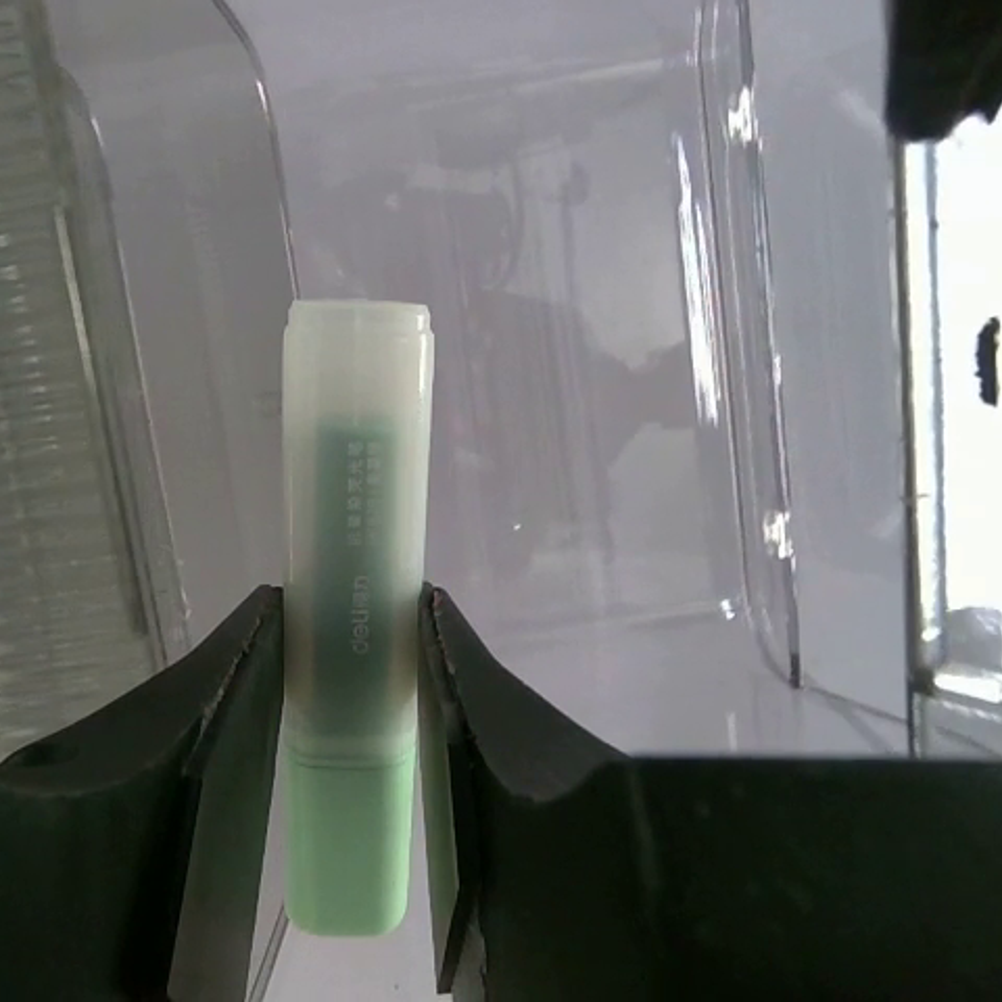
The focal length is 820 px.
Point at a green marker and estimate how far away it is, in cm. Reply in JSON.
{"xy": [358, 627], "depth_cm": 13.3}
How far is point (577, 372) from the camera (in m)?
0.306
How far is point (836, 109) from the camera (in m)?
0.316
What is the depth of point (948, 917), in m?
0.031
